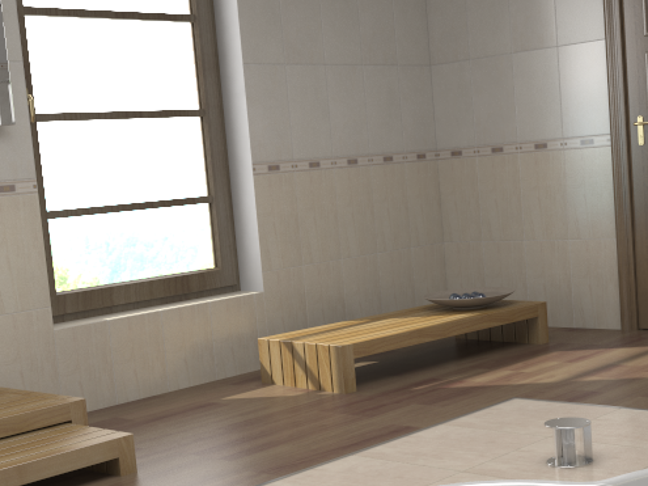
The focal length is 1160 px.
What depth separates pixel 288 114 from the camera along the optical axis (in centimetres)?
623

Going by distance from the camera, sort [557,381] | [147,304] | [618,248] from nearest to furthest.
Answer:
[557,381] < [147,304] < [618,248]

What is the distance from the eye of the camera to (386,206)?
22.2 feet

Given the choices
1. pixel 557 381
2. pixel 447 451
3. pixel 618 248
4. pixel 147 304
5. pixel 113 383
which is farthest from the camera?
pixel 618 248

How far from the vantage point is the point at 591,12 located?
6268 millimetres

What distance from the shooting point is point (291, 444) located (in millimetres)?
4304

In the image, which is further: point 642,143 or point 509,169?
point 509,169

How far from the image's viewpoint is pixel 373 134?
670 cm

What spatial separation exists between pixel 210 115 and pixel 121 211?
29.5 inches

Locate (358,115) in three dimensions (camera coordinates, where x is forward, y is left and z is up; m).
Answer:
(6.61, -0.19, 0.71)

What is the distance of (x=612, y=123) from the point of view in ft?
20.4

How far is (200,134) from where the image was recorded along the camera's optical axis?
238 inches

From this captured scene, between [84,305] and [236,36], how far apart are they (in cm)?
160

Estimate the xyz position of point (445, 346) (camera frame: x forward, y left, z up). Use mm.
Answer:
(6276, -663, -563)

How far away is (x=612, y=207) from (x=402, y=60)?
5.02ft

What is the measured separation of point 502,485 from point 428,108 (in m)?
3.91

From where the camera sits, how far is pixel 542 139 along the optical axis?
21.5 feet

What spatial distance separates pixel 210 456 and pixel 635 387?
181cm

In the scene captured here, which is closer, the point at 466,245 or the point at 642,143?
the point at 642,143

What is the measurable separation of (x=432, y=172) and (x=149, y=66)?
6.62 feet

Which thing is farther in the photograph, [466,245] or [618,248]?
[466,245]

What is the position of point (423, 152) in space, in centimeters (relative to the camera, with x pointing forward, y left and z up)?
(702, -60, 54)

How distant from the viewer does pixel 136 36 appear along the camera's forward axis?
227 inches
